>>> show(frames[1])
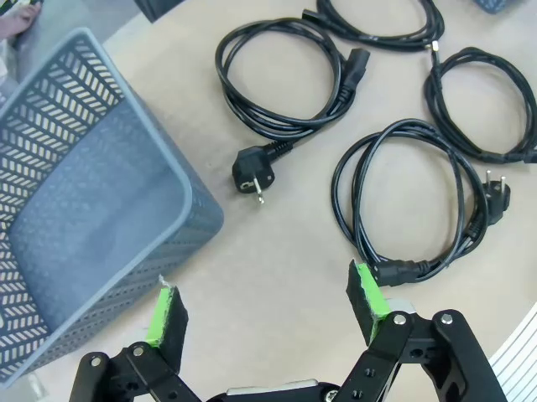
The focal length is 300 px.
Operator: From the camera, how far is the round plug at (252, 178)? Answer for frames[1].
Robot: roughly 27.0 cm
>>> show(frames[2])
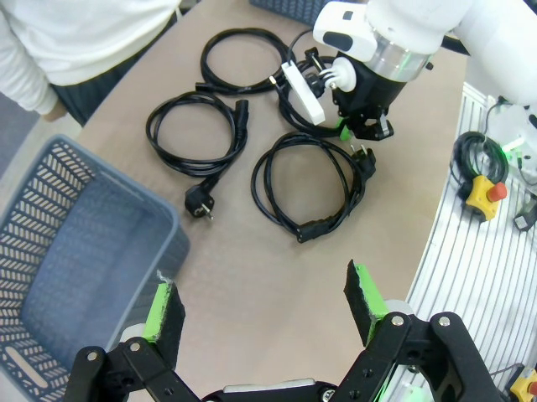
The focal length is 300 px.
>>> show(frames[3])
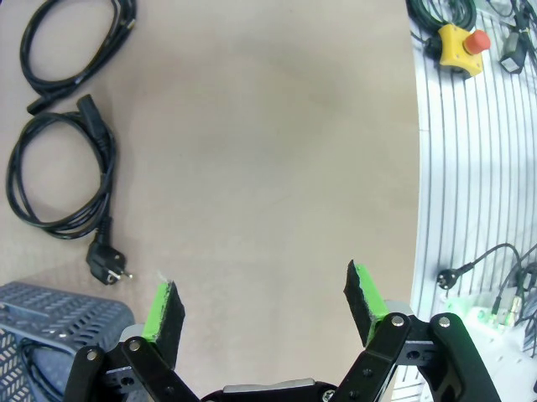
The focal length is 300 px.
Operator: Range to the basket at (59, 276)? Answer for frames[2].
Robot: roughly 38.0 cm
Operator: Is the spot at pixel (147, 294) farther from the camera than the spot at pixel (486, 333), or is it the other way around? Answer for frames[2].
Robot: the spot at pixel (486, 333)
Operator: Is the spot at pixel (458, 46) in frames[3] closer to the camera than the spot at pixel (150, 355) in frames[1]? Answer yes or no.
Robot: no
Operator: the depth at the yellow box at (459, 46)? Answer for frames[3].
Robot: roughly 39.3 cm
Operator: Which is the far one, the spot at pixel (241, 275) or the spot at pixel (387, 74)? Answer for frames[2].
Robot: the spot at pixel (241, 275)
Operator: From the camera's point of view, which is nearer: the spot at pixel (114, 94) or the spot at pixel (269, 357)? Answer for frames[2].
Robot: the spot at pixel (269, 357)
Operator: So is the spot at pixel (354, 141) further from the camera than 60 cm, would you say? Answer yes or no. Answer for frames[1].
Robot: no
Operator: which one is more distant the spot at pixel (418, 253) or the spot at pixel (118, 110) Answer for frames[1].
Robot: the spot at pixel (118, 110)
